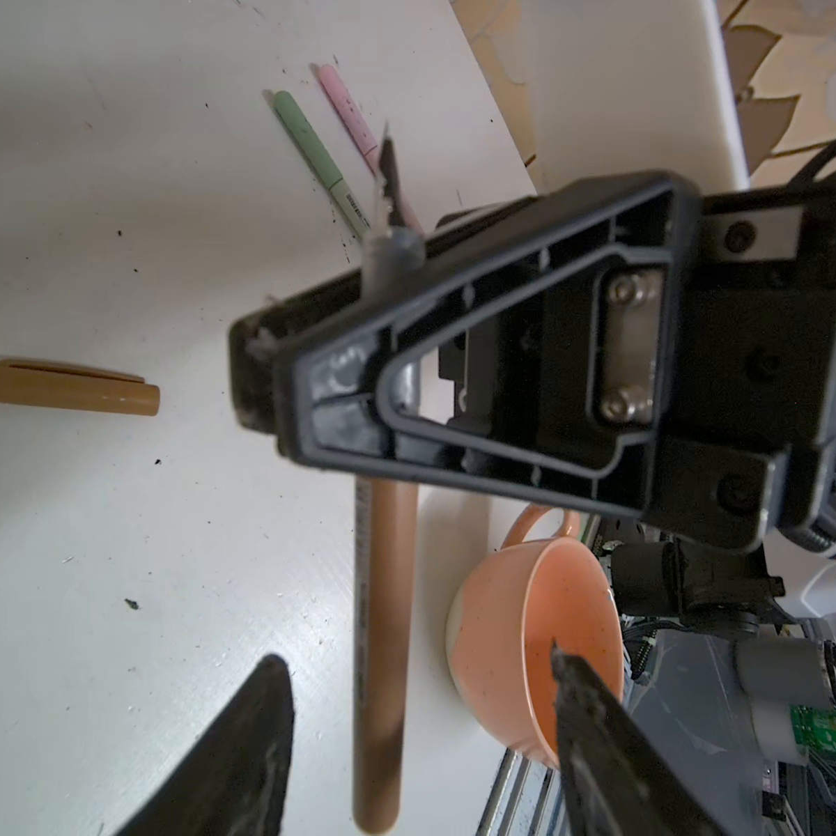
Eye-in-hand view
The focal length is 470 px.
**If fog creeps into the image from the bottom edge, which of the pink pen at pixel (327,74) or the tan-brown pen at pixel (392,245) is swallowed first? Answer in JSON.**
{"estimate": "the tan-brown pen"}

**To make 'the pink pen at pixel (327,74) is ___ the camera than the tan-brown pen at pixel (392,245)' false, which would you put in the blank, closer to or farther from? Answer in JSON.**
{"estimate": "closer to"}

